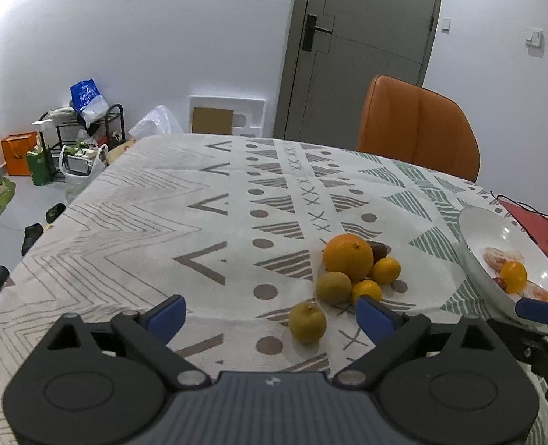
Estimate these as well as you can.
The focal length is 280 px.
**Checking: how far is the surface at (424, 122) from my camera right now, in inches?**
Estimated at 28.1 in.

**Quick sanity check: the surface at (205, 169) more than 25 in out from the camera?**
No.

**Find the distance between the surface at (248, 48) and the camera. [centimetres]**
About 134.4 cm from the camera.

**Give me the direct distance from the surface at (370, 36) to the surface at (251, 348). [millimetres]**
I'd say 1741 mm.

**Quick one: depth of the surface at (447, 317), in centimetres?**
Somewhere near 20.3 cm.

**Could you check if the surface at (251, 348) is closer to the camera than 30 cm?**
Yes.

